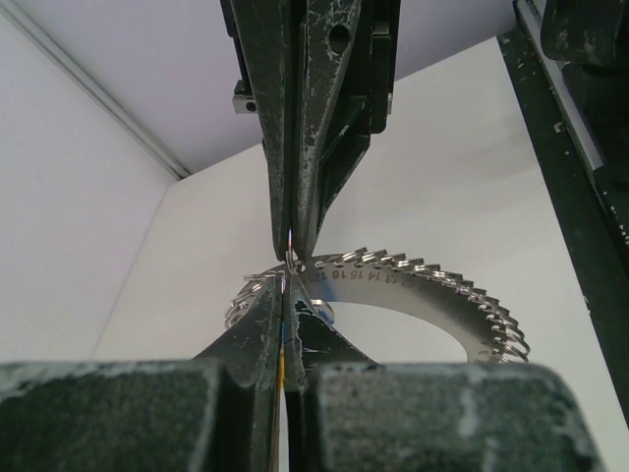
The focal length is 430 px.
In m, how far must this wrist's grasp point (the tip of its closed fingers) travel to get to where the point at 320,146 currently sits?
0.05

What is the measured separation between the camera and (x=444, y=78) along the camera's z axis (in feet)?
2.09

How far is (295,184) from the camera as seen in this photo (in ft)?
0.52

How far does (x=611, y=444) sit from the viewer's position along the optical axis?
286 mm

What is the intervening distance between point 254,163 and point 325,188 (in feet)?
2.06

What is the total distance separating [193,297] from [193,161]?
1.398 ft

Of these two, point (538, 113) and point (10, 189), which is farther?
point (10, 189)

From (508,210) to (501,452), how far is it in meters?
0.45

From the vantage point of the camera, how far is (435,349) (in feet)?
1.28

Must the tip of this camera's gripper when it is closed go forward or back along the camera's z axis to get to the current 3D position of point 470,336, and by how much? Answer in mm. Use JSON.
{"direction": "forward", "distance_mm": 34}

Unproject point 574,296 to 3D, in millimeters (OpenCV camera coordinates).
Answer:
(211, 49, 356)

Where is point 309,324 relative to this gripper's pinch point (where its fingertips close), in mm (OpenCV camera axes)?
(10, 2, -50)

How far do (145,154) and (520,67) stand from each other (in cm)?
72.6

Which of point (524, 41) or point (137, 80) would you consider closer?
point (524, 41)

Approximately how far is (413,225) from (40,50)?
74.2cm

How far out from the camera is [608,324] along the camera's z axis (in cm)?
33.7

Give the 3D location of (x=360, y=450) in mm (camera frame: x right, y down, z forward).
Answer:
(3, 15, 30)

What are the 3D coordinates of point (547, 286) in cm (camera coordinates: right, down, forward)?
(19.8, 4.3, 37.1)

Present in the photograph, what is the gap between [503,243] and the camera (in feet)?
1.37

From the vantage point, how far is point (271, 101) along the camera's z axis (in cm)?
15.3

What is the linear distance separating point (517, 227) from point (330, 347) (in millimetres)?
388

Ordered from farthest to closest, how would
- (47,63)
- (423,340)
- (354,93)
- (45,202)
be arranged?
(47,63) → (45,202) → (423,340) → (354,93)

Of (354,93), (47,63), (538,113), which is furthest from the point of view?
(47,63)

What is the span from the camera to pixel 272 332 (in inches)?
3.72

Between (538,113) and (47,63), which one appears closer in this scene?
(538,113)

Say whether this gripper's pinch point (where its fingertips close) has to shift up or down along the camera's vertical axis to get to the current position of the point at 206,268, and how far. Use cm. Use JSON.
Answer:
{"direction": "down", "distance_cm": 3.4}

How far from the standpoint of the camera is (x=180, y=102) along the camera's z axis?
0.84 metres
